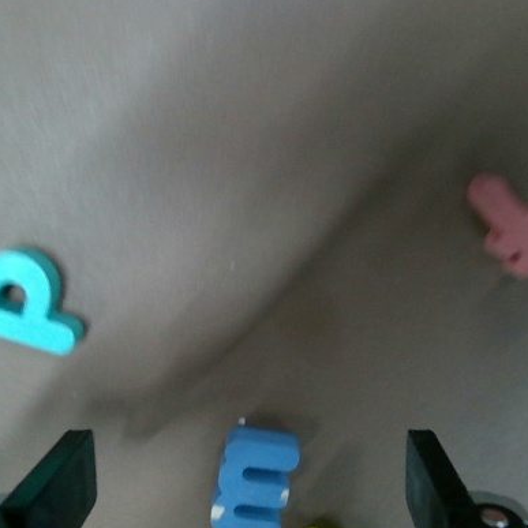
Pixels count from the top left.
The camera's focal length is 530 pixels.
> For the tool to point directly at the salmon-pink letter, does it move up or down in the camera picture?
up
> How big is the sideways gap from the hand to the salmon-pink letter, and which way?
right by 0.078 m
